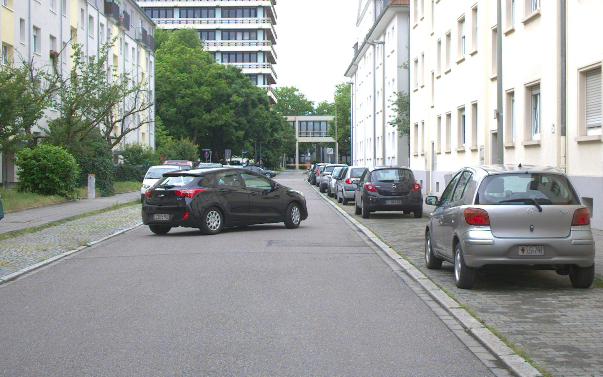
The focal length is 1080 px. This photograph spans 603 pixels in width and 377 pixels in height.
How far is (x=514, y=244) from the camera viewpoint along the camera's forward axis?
41.3 ft

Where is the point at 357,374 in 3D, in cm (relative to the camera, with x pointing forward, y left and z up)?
(788, -43, -138)

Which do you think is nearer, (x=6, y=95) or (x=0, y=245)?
(x=0, y=245)

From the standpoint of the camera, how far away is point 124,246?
67.7 ft

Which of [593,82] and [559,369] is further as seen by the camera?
[593,82]

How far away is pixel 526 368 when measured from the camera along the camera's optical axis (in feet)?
26.6

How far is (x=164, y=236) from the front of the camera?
23123 millimetres

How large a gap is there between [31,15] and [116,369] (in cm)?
4781

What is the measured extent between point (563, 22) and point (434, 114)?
24.4m

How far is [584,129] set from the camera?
23.0 meters

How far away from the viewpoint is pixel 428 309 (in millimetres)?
11431

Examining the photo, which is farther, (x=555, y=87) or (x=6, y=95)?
(x=6, y=95)

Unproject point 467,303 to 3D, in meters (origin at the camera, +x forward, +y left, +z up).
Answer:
(11.91, -1.86, -1.30)

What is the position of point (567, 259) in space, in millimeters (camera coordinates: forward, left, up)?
(12641, -3148, -876)

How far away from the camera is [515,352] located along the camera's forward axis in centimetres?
876

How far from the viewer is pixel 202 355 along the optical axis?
862 centimetres

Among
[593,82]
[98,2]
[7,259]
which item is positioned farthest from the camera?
[98,2]

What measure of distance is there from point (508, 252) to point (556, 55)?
13.0m

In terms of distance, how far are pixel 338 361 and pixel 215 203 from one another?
14.5 metres

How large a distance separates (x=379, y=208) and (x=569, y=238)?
56.2ft

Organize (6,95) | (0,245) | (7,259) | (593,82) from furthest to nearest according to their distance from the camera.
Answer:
(6,95) > (593,82) > (0,245) > (7,259)

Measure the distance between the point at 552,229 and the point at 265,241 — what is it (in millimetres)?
8923

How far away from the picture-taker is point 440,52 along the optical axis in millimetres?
47103
